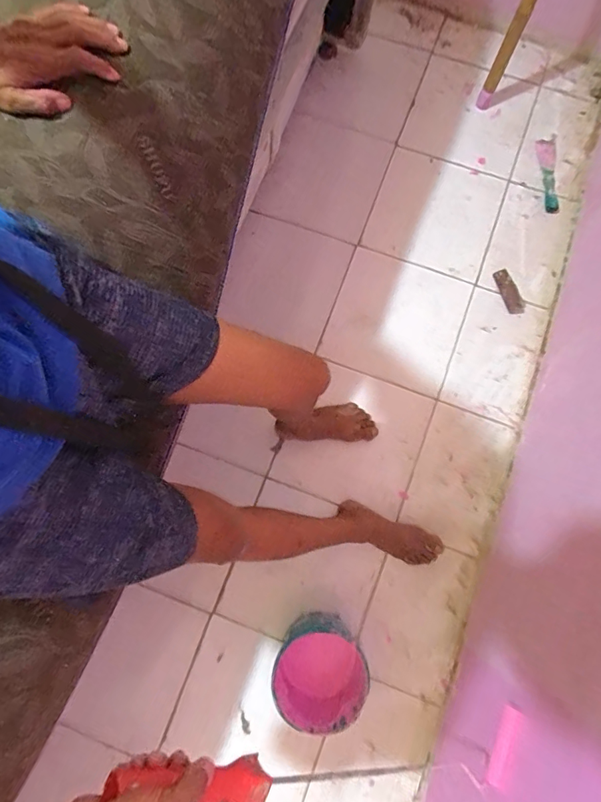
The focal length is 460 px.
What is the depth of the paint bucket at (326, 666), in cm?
86.4
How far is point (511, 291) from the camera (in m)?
1.058
